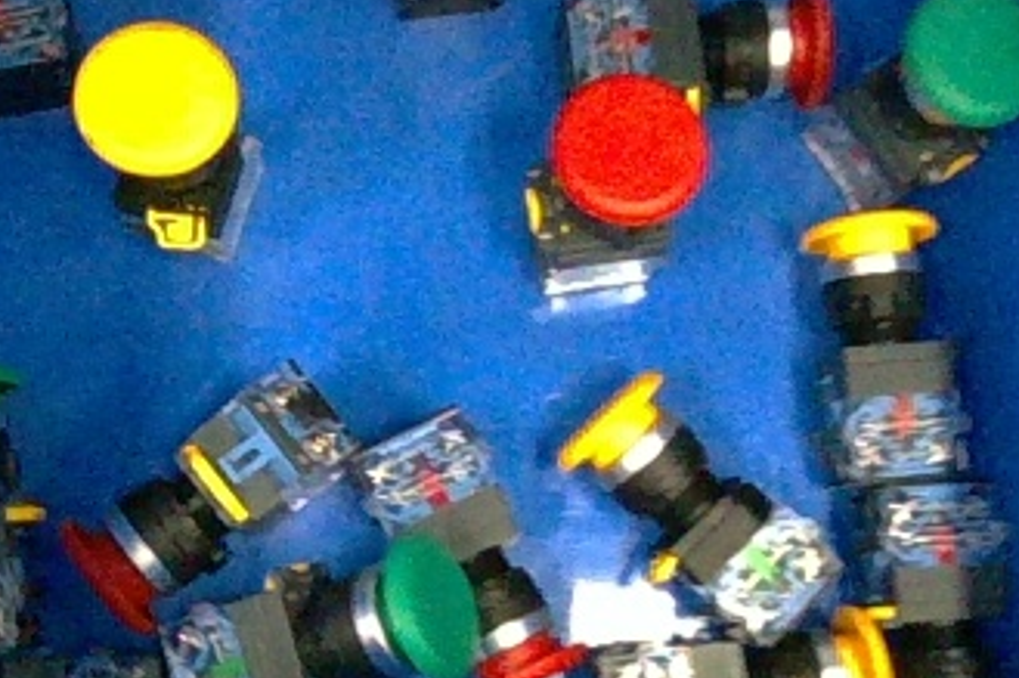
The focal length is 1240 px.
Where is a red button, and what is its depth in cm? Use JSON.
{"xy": [633, 150], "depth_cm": 29.7}
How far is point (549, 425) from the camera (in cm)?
36.0
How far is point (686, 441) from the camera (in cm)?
33.6
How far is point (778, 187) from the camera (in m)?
0.379
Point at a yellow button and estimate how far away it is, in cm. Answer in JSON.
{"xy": [156, 94], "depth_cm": 29.2}
